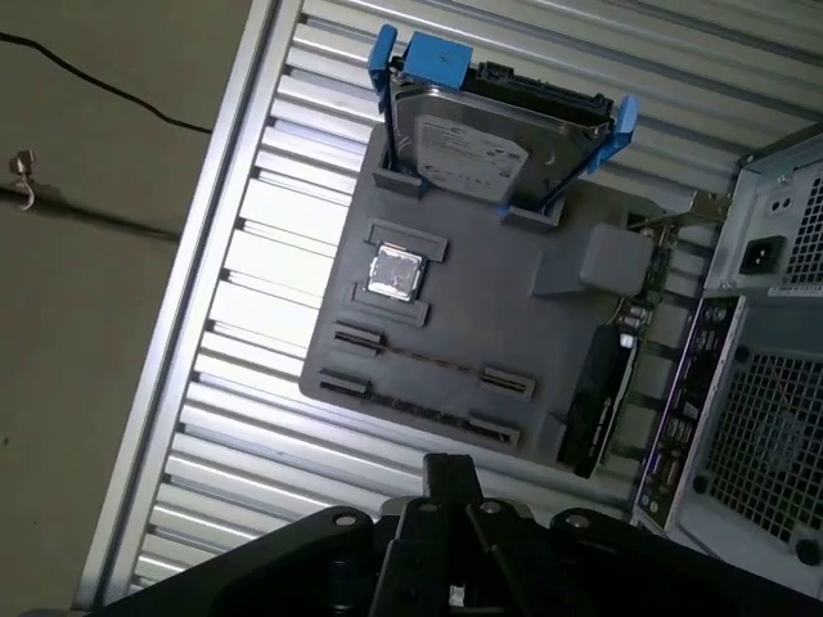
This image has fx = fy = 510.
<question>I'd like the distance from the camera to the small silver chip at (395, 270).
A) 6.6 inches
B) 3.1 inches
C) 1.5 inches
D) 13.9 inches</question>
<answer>D</answer>
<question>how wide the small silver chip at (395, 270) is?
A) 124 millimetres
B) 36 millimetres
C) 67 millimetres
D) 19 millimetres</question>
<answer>B</answer>
